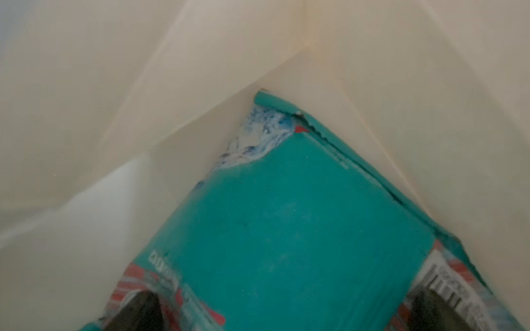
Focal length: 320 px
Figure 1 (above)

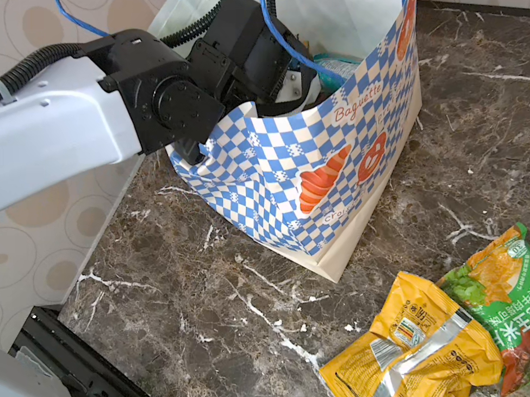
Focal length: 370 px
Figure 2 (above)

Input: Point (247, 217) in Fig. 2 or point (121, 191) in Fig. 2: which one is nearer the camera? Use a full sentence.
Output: Depth-wise, of point (247, 217) in Fig. 2 and point (121, 191) in Fig. 2, the nearer is point (247, 217) in Fig. 2.
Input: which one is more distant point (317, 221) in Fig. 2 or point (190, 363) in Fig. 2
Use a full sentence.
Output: Between point (317, 221) in Fig. 2 and point (190, 363) in Fig. 2, the more distant from the lens is point (190, 363) in Fig. 2.
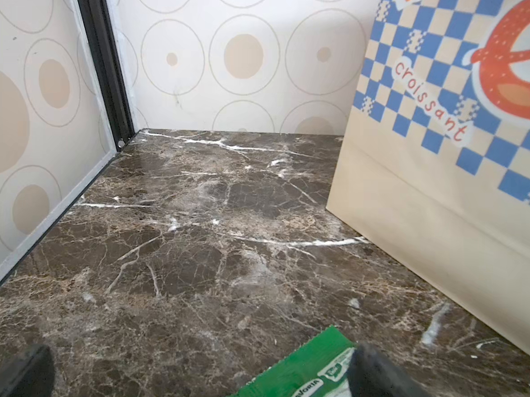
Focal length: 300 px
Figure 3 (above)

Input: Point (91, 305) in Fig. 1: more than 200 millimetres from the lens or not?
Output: no
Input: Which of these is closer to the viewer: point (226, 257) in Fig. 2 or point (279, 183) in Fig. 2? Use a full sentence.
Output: Looking at point (226, 257) in Fig. 2 and point (279, 183) in Fig. 2, what sits nearer the lens is point (279, 183) in Fig. 2.
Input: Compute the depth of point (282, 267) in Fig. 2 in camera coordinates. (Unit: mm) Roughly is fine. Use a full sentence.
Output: The estimated depth of point (282, 267) in Fig. 2 from the camera is 530 millimetres.
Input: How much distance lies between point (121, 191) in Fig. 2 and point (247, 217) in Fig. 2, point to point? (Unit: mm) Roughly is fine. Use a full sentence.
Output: The distance from point (121, 191) in Fig. 2 to point (247, 217) in Fig. 2 is 497 millimetres.
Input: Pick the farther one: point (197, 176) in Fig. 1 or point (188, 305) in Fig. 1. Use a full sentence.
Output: Between point (197, 176) in Fig. 1 and point (188, 305) in Fig. 1, the more distant from the lens is point (197, 176) in Fig. 1.
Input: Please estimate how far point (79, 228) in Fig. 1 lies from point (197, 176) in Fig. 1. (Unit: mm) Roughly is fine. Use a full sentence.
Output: The distance separating point (79, 228) in Fig. 1 and point (197, 176) in Fig. 1 is roughly 44 millimetres.
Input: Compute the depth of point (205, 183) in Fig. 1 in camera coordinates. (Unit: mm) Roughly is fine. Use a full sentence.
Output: The estimated depth of point (205, 183) in Fig. 1 from the camera is 111 millimetres.
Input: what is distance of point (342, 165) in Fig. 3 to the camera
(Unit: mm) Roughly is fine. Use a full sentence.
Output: The camera is separated from point (342, 165) in Fig. 3 by 291 millimetres.
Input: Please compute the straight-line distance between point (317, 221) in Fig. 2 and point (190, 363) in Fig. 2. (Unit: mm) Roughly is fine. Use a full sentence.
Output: In the real scene, point (317, 221) in Fig. 2 and point (190, 363) in Fig. 2 are separated by 307 millimetres, point to point.
